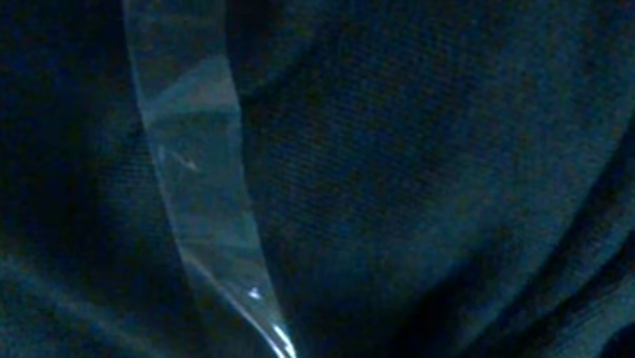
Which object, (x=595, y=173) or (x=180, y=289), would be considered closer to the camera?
(x=595, y=173)

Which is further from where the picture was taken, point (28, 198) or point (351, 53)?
point (28, 198)

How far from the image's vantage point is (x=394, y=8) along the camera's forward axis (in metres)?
0.086

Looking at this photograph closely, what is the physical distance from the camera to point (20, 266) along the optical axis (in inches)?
4.43

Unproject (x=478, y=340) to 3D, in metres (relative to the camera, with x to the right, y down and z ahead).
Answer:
(0.026, 0.026, 0.091)

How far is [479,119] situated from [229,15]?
0.042 metres

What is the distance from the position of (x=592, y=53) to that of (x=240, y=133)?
0.183 feet

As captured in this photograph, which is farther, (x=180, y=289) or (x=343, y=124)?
(x=180, y=289)

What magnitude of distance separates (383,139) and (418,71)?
0.011 metres

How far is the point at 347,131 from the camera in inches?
3.63

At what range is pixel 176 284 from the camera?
0.115 metres

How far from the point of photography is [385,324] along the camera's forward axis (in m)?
0.096

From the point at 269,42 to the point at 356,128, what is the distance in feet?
0.061

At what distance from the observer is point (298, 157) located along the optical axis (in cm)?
9.6

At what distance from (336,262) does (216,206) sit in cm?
2.4

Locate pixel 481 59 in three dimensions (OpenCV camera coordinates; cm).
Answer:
(2.4, -1.7, 8.4)

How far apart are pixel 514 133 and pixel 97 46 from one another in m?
0.070

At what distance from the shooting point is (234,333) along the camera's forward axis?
113 millimetres

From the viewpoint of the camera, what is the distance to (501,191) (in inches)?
3.46

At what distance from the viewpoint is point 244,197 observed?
103 millimetres

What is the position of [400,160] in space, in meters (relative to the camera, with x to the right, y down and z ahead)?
(0.013, -0.003, 0.091)
